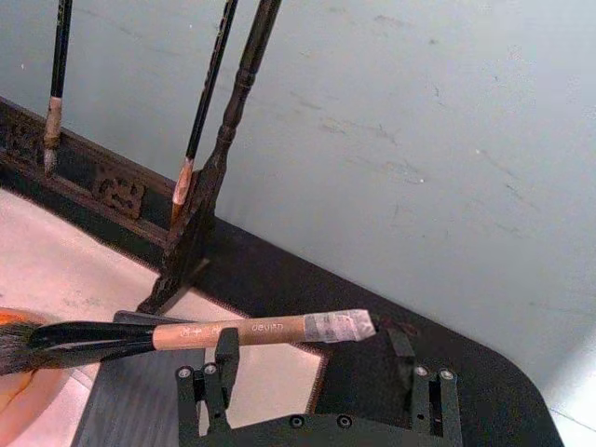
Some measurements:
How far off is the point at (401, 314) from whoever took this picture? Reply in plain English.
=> In camera coordinates, the point at (401, 314) has a depth of 44.7 centimeters.
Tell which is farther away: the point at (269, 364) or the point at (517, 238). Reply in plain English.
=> Of the pair the point at (269, 364) and the point at (517, 238), the one farther out is the point at (517, 238).
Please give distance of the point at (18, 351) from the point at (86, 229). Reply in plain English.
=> Going straight from the point at (18, 351) to the point at (86, 229) covers 21.3 centimeters.
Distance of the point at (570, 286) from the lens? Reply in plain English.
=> Looking through the camera, the point at (570, 286) is about 41.1 centimeters away.
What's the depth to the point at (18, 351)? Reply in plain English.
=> The point at (18, 351) has a depth from the camera of 18.2 centimeters.
